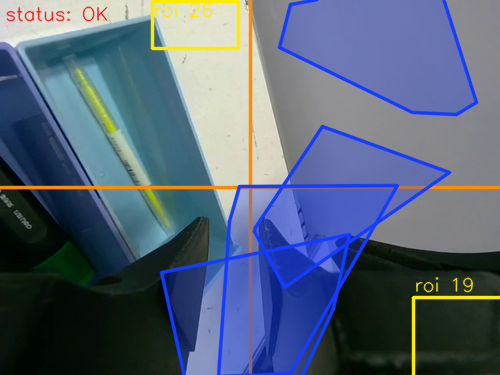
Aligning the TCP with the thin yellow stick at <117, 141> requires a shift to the left.
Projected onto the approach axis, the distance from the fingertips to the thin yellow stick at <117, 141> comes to 8.7 cm.
